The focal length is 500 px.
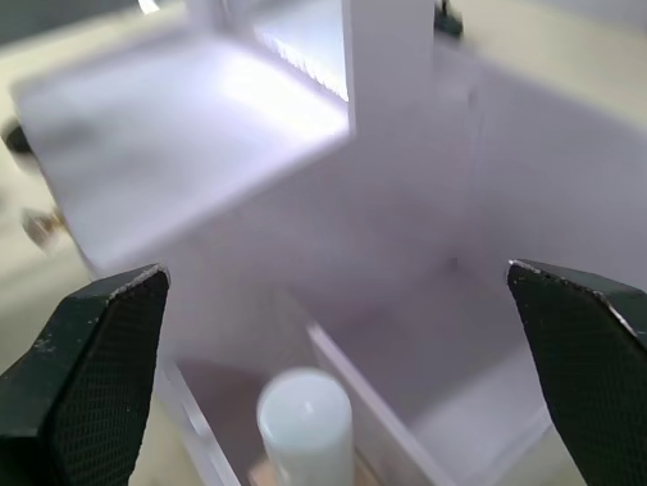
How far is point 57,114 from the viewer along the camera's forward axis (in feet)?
0.77

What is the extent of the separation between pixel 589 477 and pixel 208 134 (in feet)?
0.60

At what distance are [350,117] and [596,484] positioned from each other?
0.474 ft

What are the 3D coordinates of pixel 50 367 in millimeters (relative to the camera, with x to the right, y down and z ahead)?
(-34, 15, 60)

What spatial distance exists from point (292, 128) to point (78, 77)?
5.41 inches

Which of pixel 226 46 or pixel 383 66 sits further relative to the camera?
pixel 226 46

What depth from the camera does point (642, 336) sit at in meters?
0.07

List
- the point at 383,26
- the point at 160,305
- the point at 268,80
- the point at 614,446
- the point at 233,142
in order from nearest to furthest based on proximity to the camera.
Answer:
the point at 614,446 → the point at 160,305 → the point at 383,26 → the point at 233,142 → the point at 268,80

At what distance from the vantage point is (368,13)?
162 mm

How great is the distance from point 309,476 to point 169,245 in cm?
8.7

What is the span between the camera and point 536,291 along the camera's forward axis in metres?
0.10

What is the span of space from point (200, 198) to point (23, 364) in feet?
0.41

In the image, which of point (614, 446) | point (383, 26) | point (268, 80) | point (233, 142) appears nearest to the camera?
point (614, 446)

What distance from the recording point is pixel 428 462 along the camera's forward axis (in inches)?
6.19

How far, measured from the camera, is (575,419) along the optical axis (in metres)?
0.08

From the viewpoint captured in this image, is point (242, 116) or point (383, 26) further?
point (242, 116)

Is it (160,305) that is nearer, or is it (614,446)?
(614,446)

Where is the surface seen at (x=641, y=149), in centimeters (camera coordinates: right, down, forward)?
(11.2, -3.3, 18.2)

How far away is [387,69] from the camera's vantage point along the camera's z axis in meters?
0.18

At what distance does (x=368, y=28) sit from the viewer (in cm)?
16.5

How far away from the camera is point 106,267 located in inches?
6.40

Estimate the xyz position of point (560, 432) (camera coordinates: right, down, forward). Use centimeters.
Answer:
(4.0, 3.2, 8.8)
